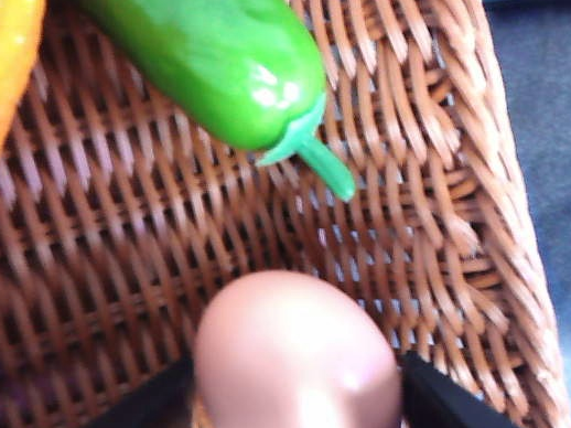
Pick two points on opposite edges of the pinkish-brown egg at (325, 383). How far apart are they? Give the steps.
Real size ≈ 4.4 cm
Endpoints: (197, 383), (399, 383)
Size in the image = 399 - 197 = 202 px
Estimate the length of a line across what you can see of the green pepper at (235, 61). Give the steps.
Real size ≈ 3.0 cm
Endpoints: (186, 111), (289, 8)
Size in the image = √((289 - 186)² + (111 - 8)²) = 146 px
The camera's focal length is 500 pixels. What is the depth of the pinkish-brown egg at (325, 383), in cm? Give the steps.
Depth = focal length × real size / size in the image = 500 × 4.4 / 202 = 10.9 cm
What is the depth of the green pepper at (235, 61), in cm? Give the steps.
Depth = focal length × real size / size in the image = 500 × 3.0 / 146 = 10.3 cm
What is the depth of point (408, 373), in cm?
11.5
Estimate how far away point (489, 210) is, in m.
0.111
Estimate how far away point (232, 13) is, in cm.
9.8
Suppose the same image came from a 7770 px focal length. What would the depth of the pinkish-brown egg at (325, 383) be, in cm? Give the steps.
Depth = focal length × real size / size in the image = 7770 × 4.4 / 202 = 169.2 cm
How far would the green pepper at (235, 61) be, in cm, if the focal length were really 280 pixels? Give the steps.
Depth = focal length × real size / size in the image = 280 × 3.0 / 146 = 5.8 cm
